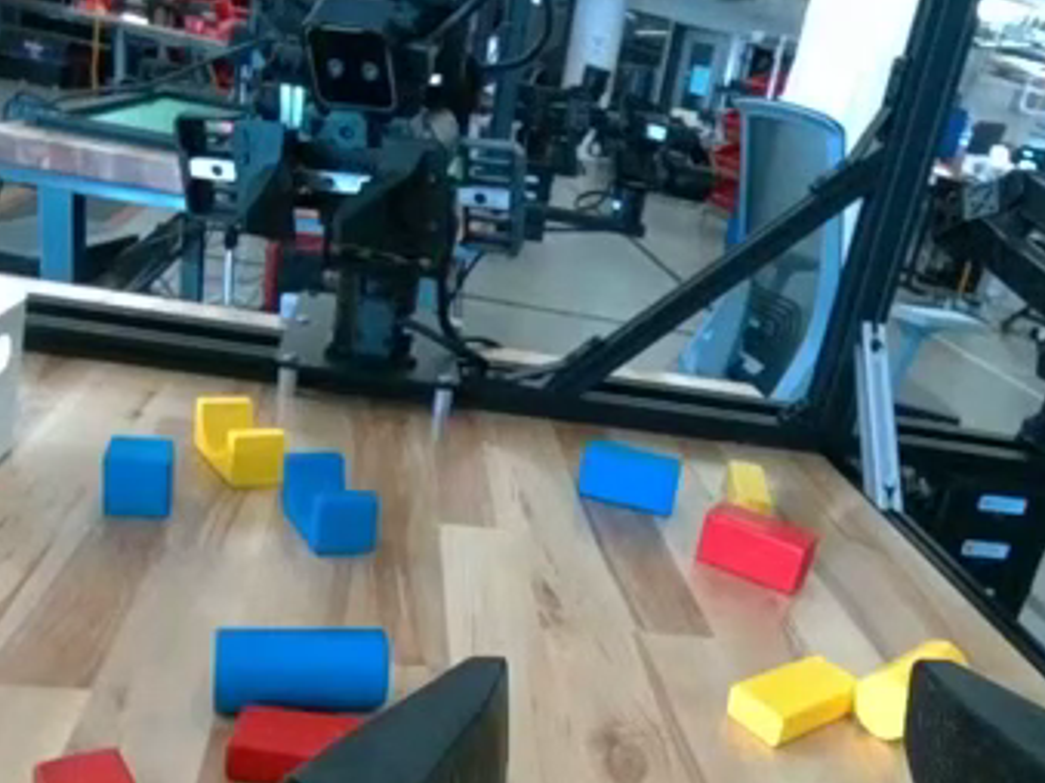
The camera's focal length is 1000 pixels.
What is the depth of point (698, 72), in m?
3.758
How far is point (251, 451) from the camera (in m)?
0.543
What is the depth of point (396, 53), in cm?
51.4
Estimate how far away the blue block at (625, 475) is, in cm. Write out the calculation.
Physical span ≈ 6.3 cm
Opposite edges: (580, 465), (676, 488)
Span in the image = √((676 − 580)² + (488 − 465)²) = 99 px
Depth = focal length × physical span ÷ span in the image = 1000 × 6.3 ÷ 99 = 63.6 cm
